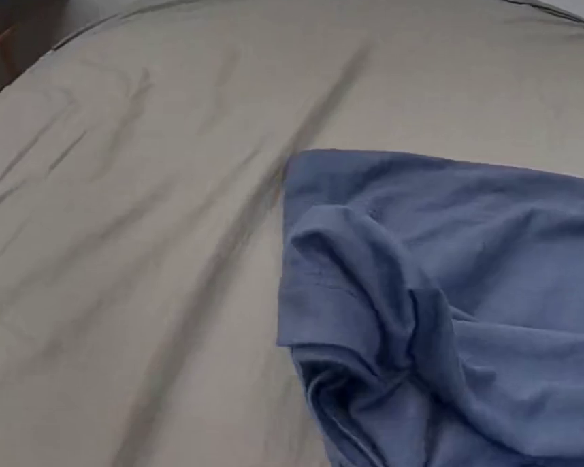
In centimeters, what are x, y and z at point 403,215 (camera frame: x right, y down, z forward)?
(6.8, -1.2, 23.3)

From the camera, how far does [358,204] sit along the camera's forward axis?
241 millimetres

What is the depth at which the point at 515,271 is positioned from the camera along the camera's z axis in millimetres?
198

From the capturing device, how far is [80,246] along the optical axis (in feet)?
0.890

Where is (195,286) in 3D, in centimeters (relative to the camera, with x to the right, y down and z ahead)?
(-5.8, 2.9, 22.8)

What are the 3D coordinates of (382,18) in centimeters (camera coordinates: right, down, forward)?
(12.3, -37.1, 59.4)

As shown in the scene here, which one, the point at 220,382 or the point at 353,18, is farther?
the point at 353,18

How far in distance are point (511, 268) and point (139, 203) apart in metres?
0.265

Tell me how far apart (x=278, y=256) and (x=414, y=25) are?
1.702ft

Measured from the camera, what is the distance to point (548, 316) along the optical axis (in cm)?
17.3

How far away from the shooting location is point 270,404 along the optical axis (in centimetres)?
17.3

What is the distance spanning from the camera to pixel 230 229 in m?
0.258

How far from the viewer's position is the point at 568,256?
201 mm

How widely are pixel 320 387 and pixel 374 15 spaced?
2.107 feet

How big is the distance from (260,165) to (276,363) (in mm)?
166

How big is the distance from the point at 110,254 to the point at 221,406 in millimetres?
142

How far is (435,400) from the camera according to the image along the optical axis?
0.150 metres

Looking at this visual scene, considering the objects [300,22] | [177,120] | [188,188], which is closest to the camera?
[188,188]

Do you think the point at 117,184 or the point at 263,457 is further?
the point at 117,184

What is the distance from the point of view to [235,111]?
37.4cm

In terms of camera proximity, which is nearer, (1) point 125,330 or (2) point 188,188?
(1) point 125,330

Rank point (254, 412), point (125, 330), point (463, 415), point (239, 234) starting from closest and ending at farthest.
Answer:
point (463, 415) → point (254, 412) → point (125, 330) → point (239, 234)

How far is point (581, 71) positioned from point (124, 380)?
68.7cm
